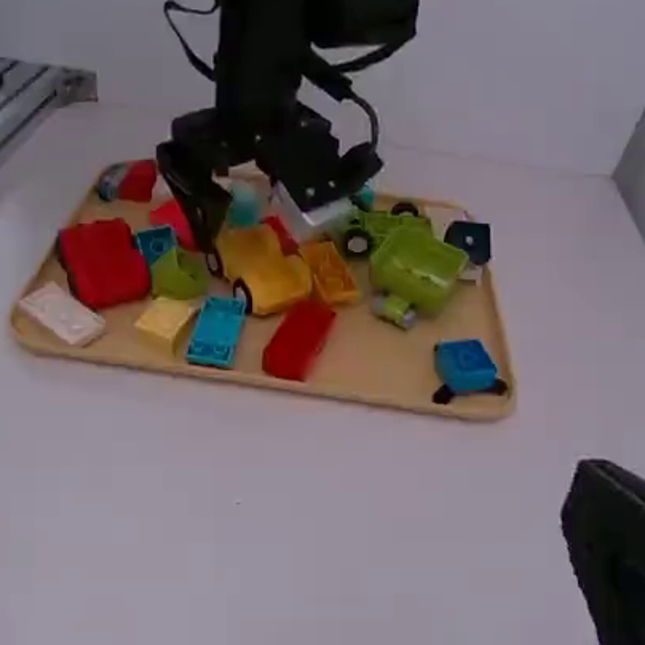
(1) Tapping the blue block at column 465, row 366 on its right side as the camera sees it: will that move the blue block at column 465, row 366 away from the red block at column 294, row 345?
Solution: no
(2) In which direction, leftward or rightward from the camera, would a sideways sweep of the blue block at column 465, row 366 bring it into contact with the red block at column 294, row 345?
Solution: leftward
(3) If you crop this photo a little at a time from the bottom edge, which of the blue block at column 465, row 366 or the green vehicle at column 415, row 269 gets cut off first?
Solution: the blue block
